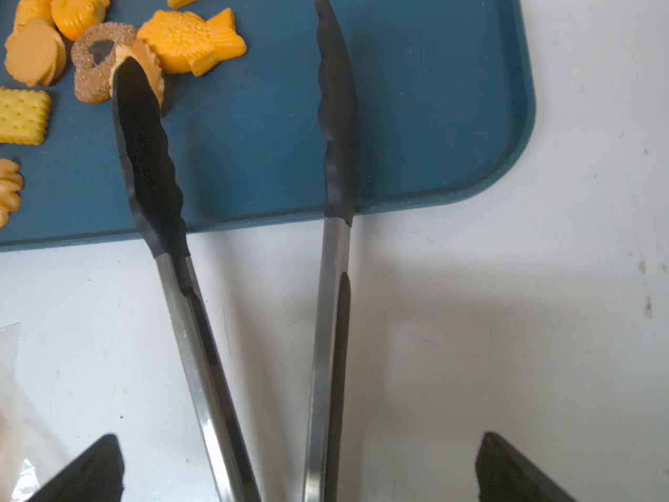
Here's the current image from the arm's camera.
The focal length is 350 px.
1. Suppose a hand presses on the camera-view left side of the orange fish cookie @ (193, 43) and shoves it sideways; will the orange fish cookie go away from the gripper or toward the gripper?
toward the gripper
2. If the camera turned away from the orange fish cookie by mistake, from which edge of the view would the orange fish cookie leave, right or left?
left
